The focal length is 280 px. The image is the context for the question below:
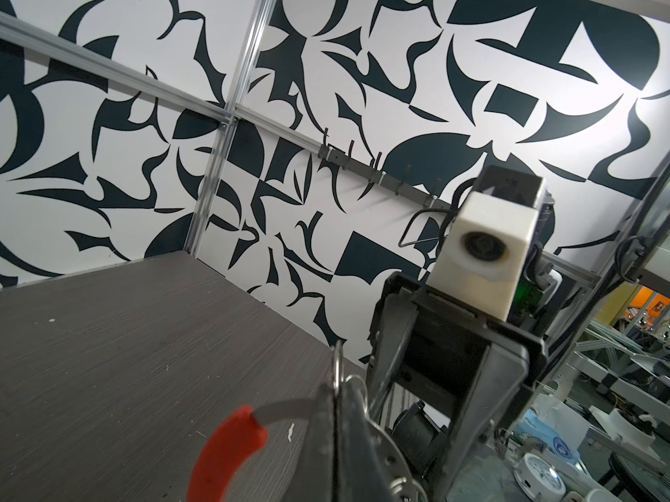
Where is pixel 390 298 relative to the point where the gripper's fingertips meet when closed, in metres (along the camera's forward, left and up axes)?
(0.086, -0.037, 0.019)

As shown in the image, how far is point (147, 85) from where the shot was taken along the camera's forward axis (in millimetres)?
578

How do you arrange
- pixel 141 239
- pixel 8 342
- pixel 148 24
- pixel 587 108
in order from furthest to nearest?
pixel 141 239, pixel 587 108, pixel 148 24, pixel 8 342

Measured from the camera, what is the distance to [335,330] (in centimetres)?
84.2

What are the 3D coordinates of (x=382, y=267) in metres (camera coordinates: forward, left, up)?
(0.776, -0.131, -0.040)

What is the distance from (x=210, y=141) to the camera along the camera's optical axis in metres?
0.83

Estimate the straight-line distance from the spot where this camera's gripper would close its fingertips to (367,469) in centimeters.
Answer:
3.8

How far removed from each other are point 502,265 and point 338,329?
0.74 m

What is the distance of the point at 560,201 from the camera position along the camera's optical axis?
0.64 metres

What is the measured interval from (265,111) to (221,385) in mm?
674

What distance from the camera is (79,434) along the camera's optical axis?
378 millimetres

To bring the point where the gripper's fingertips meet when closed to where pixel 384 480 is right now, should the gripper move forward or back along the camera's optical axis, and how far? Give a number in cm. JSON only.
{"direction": "back", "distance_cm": 3.7}

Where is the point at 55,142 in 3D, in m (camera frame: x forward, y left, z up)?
(0.504, 0.511, 0.186)

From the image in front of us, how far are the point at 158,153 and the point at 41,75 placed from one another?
0.840 feet

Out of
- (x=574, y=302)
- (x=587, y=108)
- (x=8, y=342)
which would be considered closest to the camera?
(x=8, y=342)

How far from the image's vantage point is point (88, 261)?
65.7cm

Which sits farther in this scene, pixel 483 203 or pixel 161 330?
pixel 161 330

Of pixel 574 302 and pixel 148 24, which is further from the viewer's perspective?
pixel 574 302

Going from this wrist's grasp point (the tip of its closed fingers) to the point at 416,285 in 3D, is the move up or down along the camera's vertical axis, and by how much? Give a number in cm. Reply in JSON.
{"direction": "up", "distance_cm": 2.6}

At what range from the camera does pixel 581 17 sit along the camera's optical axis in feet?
1.89

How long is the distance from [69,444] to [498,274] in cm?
52.0

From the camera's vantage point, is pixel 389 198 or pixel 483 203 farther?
pixel 389 198

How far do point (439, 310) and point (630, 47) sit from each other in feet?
2.59

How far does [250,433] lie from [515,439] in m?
0.89

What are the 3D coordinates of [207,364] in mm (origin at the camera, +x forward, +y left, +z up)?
(559, 249, -206)

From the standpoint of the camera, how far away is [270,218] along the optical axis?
33.64 inches

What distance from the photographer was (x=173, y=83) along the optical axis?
644 mm
